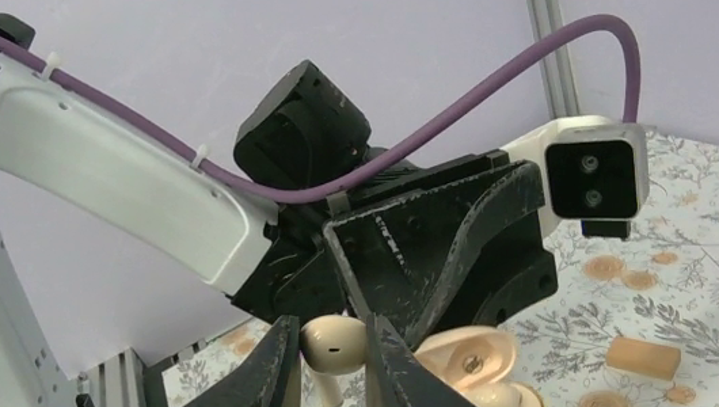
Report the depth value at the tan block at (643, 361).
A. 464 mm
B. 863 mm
A

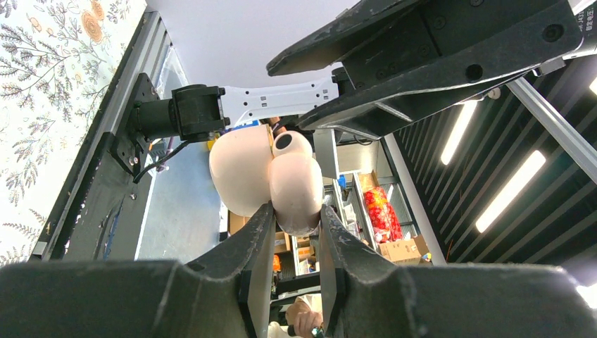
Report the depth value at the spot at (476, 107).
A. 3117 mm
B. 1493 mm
A

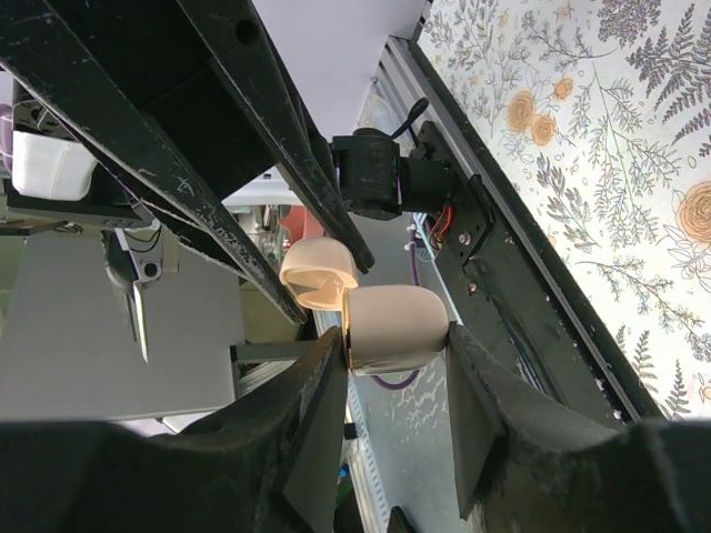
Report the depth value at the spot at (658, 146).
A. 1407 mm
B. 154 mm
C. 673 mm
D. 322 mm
D

